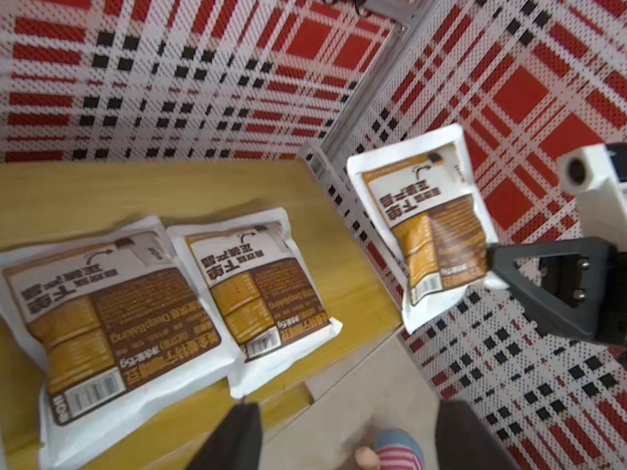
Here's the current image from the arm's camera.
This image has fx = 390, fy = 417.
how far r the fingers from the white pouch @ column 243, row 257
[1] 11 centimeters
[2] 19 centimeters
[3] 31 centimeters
[2] 19 centimeters
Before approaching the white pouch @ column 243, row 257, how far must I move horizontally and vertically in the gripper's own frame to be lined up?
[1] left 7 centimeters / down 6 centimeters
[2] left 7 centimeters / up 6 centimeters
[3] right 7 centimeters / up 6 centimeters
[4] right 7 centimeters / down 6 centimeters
[1] left 7 centimeters / down 6 centimeters
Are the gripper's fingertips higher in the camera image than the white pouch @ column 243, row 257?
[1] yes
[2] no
[2] no
